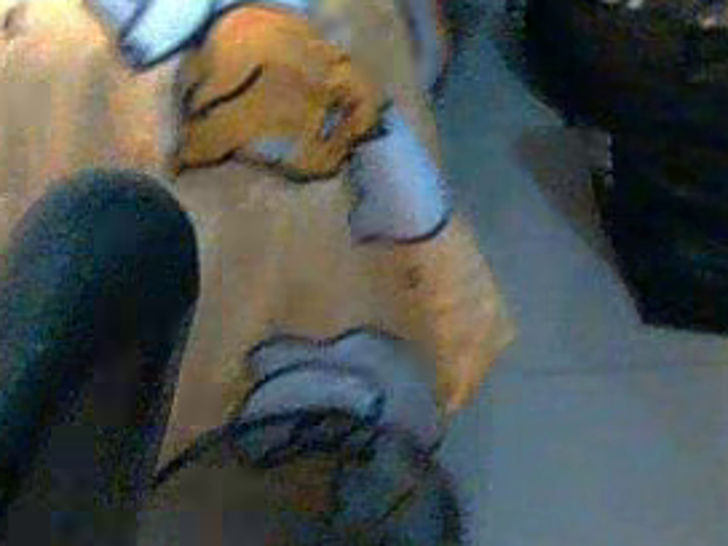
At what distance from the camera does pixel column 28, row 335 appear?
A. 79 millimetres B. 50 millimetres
A.
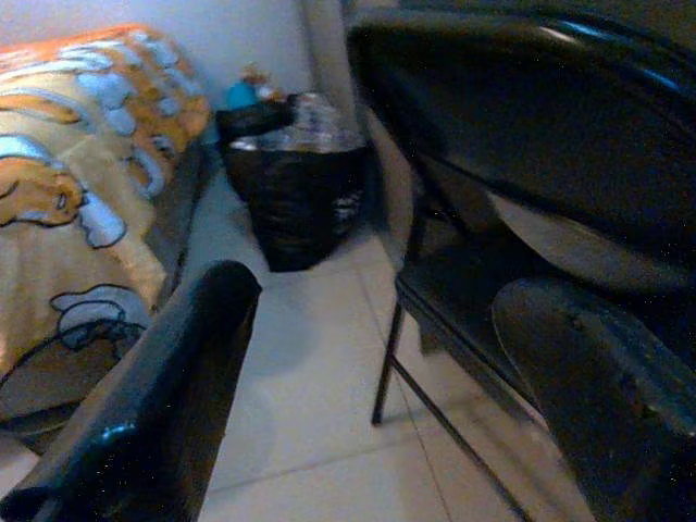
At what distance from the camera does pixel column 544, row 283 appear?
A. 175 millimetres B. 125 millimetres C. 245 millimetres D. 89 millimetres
D.
